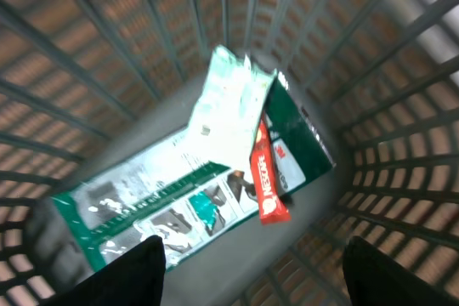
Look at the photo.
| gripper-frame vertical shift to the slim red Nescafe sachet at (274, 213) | down: 12.4 cm |
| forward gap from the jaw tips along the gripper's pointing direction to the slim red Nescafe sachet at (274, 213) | 17.7 cm |
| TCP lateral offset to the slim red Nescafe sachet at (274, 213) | right: 2.4 cm |
